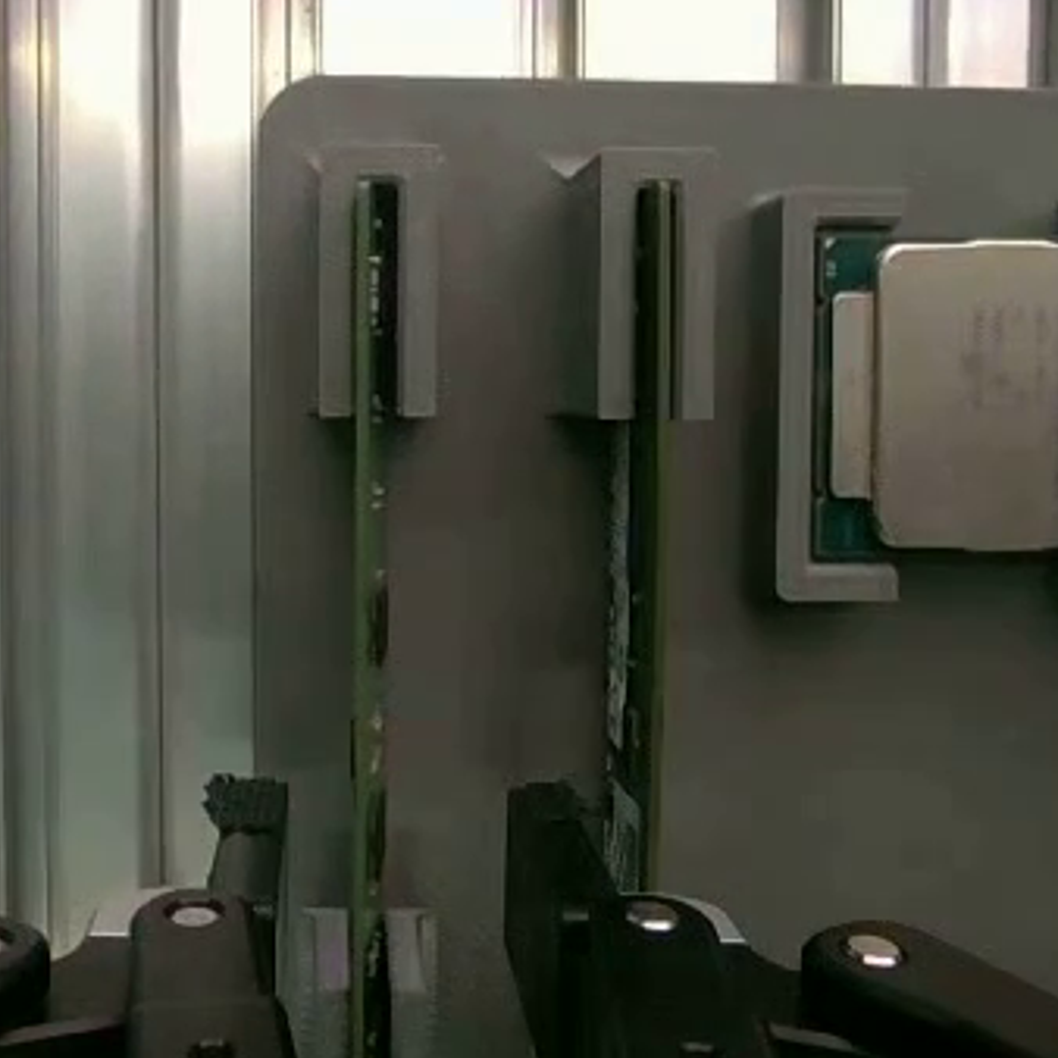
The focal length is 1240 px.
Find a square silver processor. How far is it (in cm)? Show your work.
Pixel: (1009, 342)
Edge pixels: (1007, 242), (1007, 549)
Size in pixels = 549 − 242 = 307 px
Physical size ≈ 4.3 cm
Depth = focal length × physical size / size in pixels = 1240 × 4.3 / 307 = 17.4 cm
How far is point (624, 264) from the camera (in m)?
0.160
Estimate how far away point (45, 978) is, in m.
0.104
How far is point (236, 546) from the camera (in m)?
0.187
